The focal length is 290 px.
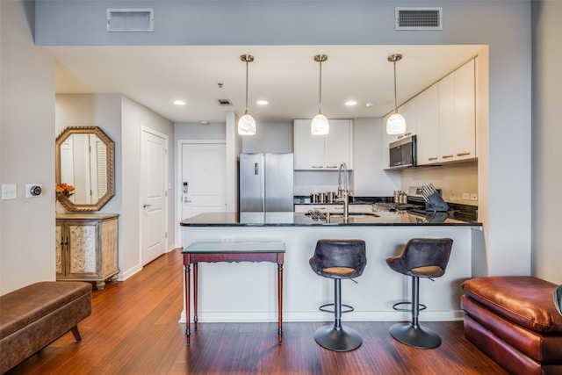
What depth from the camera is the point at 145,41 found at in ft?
7.74

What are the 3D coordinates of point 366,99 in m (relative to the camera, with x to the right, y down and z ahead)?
(1.16, -1.19, 3.88)

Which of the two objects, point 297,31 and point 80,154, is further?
point 80,154

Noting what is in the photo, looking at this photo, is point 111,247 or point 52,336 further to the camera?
point 111,247

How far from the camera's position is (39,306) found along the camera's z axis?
1.80 meters

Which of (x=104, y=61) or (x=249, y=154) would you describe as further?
(x=249, y=154)

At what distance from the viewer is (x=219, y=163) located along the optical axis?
5.33 meters

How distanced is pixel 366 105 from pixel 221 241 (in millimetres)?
2928

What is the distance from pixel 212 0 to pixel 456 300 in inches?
131

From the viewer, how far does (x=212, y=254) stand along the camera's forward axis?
215 cm

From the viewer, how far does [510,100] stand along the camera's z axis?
2.37 m

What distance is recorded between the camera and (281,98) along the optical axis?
3.82 meters

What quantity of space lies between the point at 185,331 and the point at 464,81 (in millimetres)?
3341

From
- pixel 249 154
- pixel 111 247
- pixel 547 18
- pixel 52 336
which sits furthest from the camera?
pixel 249 154

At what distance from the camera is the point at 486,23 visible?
238 cm

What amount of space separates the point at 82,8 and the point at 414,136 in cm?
373

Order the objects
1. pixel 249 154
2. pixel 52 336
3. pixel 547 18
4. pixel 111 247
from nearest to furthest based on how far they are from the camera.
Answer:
pixel 52 336, pixel 547 18, pixel 111 247, pixel 249 154

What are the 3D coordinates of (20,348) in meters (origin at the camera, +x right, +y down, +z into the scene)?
(-1.52, 0.94, 1.67)

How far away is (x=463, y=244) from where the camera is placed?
101 inches

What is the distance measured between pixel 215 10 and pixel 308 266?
2304 millimetres

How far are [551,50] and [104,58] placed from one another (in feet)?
12.1

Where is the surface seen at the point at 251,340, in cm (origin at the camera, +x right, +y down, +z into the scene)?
(-23, 119, 223)

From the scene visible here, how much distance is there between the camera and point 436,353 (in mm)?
2051
